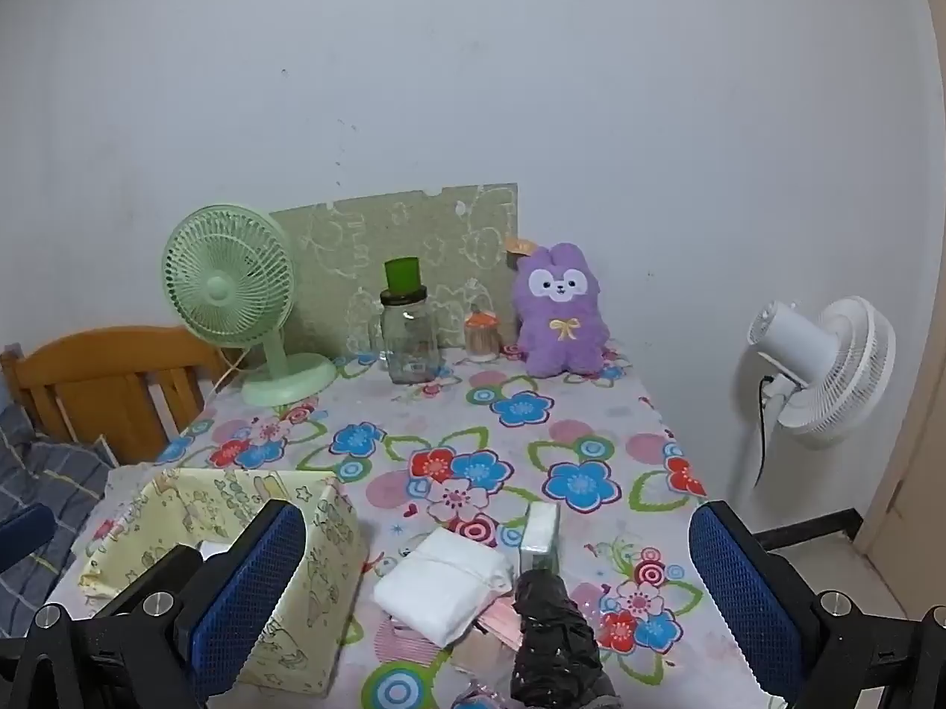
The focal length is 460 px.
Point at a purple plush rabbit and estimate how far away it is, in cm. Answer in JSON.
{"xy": [565, 335], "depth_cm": 67.9}
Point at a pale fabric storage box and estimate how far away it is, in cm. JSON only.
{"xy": [188, 506], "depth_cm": 36.2}
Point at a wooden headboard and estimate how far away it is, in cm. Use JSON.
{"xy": [121, 355], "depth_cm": 78.3}
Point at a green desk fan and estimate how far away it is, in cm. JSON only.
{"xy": [225, 260], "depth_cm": 53.0}
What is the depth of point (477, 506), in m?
0.448
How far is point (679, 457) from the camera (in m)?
0.491
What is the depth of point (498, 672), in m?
0.263
